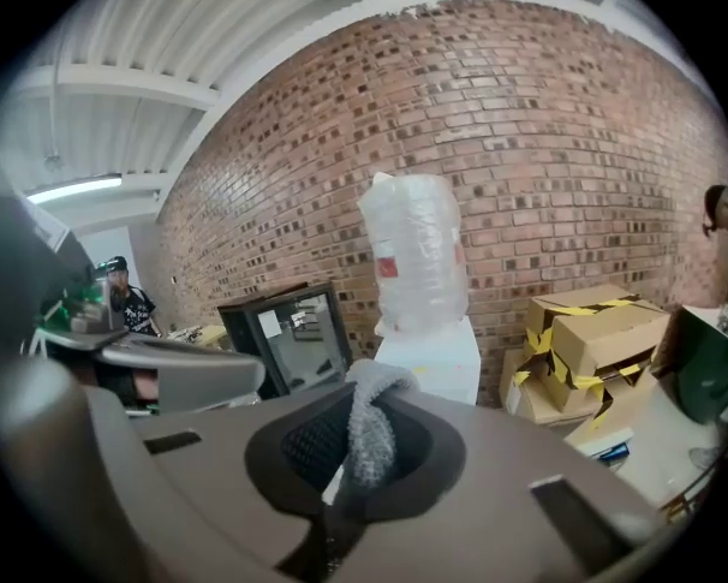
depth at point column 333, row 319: 798mm
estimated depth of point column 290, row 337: 719mm
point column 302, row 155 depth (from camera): 752mm
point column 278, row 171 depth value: 823mm
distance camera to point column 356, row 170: 697mm
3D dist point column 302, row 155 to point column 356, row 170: 317mm
